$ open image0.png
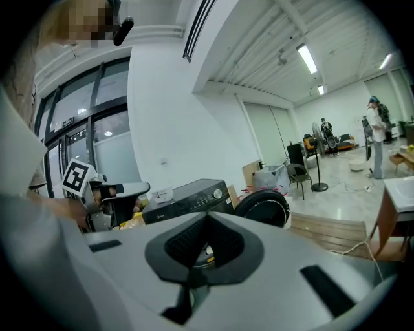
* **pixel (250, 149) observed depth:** 1.99 meters
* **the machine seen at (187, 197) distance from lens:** 0.56 meters
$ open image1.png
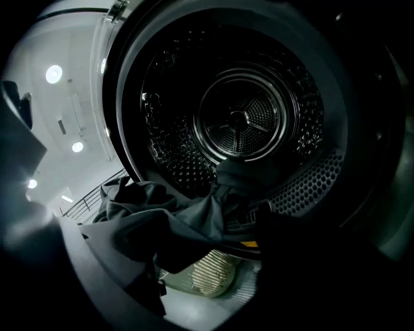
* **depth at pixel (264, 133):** 0.45 meters
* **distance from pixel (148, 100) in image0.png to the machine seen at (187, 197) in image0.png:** 1.70 meters
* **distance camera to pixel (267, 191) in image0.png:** 0.61 meters
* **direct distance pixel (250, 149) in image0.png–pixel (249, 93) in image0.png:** 1.65 meters
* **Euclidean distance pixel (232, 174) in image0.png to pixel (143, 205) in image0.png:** 1.72 meters
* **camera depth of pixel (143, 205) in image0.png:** 1.49 meters
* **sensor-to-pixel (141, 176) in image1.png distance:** 0.25 meters
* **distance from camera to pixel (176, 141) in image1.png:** 0.51 meters
